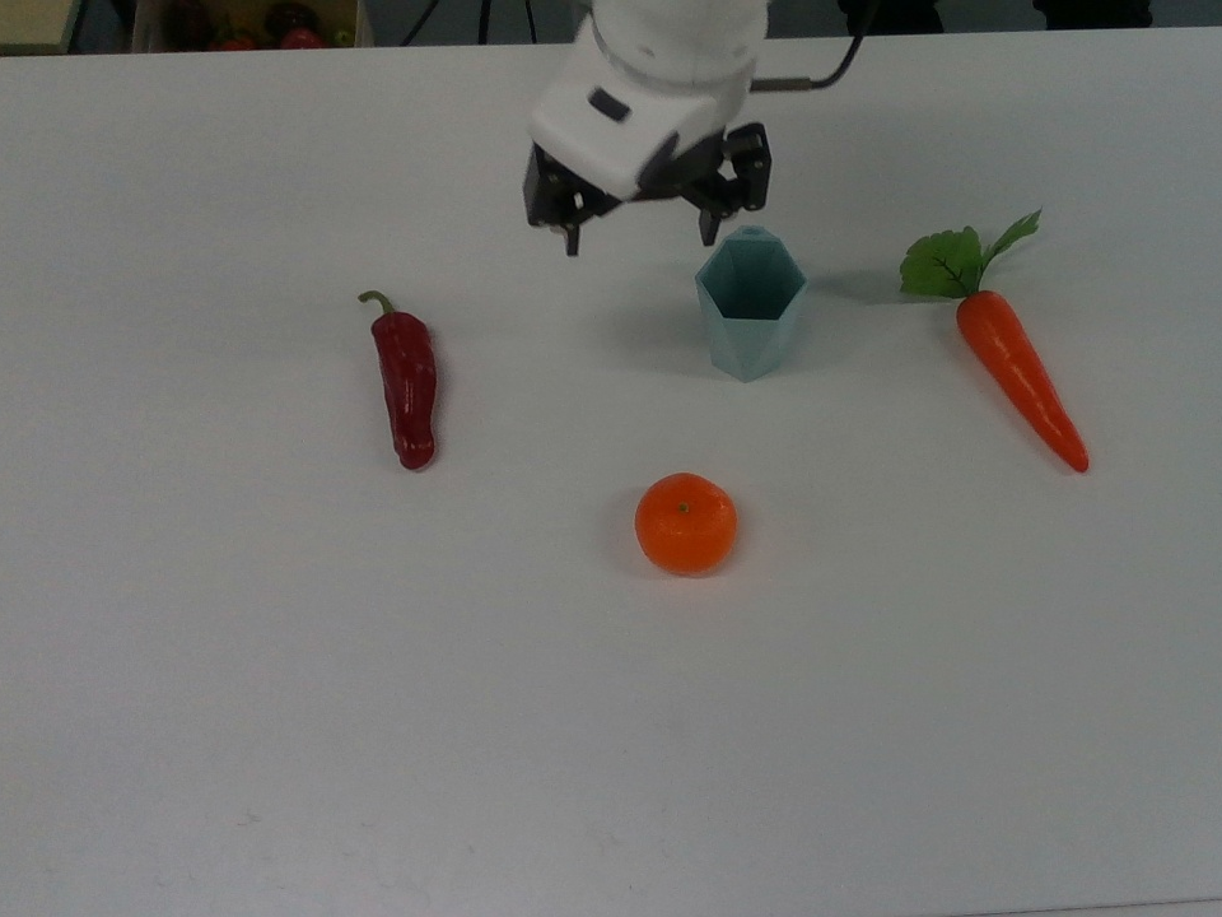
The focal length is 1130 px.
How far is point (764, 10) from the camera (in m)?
0.56
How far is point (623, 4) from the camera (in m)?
0.53
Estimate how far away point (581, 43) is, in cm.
56.4
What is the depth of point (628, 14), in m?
0.53
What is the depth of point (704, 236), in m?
0.76
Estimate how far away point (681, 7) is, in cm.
51.1
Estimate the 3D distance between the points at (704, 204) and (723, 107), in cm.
12.5
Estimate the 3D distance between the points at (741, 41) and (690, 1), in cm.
4.8
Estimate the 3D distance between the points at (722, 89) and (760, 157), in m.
0.11
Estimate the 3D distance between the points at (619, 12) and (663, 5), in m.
0.03
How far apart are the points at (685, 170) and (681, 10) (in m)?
0.13
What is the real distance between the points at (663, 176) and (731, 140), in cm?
6.9
